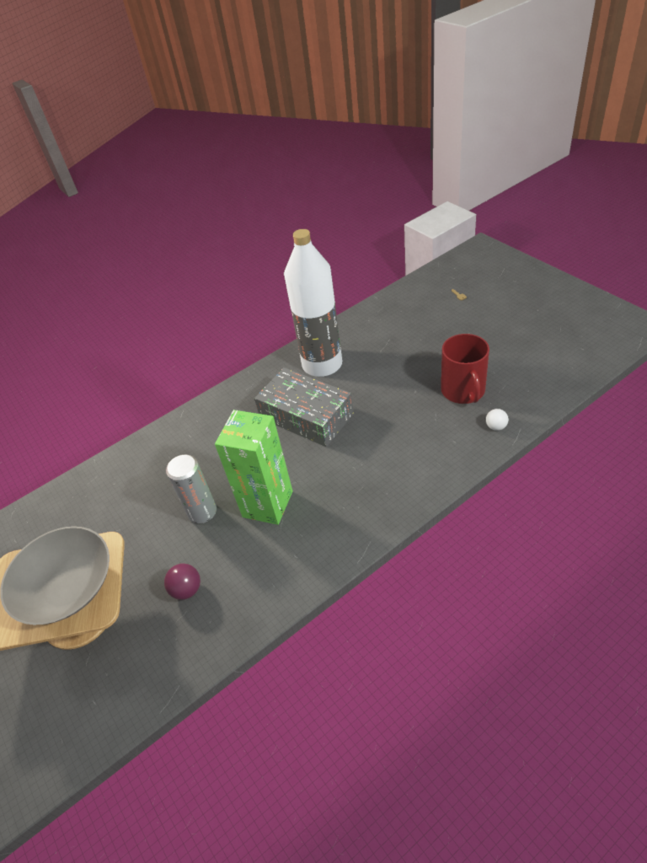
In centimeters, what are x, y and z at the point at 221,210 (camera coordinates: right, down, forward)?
(-58.4, -126.1, 356.8)

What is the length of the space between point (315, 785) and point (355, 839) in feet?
0.49

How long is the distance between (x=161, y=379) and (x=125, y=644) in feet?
5.90

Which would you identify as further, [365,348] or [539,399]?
[365,348]

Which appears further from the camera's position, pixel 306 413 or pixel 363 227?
pixel 363 227

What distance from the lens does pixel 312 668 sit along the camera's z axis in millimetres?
1741

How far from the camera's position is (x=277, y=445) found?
3.357ft

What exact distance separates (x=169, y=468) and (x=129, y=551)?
18.2 cm

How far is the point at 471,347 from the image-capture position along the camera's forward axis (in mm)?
1222

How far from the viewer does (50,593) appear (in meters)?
0.94

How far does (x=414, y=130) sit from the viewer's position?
3966 mm

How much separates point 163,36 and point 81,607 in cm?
461.4

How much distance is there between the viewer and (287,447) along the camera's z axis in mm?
1205

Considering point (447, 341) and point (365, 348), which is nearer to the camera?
point (447, 341)

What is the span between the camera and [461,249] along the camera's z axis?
157.9 cm

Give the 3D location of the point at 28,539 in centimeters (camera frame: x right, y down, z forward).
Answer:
(-53.3, 19.5, 113.0)

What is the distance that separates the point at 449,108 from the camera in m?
2.89
